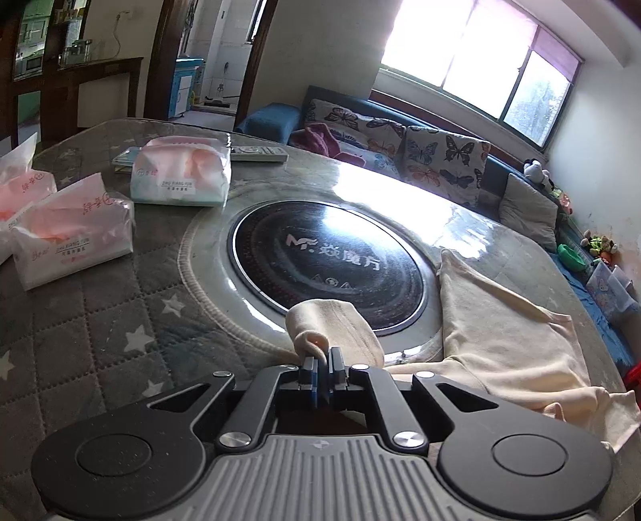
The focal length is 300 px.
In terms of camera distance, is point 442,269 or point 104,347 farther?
point 442,269

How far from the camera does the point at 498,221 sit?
5.936ft

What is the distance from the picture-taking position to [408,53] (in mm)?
1980

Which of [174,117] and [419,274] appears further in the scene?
[174,117]

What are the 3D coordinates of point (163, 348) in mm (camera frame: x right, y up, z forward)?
(-114, -47, 188)

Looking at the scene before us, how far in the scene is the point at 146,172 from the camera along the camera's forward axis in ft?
0.90

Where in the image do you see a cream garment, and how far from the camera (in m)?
(501, 321), 0.329 m

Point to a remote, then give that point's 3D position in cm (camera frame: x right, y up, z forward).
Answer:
[261, 154], at (-10.4, 21.7, 46.5)

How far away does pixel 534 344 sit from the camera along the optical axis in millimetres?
313

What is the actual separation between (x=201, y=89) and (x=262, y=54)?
2370 mm

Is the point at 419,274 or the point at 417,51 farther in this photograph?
the point at 417,51

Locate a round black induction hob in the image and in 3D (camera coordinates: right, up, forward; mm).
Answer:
[329, 265], at (7, 19, 322)

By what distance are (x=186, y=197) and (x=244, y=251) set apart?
10.0 centimetres

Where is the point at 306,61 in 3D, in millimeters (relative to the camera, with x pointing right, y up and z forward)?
(-102, 1443, 1544)

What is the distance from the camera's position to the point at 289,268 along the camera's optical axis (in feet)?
0.98

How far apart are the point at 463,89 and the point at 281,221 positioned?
284.1cm

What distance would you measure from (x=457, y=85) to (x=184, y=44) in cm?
320.1

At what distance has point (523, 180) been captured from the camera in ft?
5.87

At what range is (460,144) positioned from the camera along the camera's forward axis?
1650 mm

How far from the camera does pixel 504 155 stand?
2042 millimetres
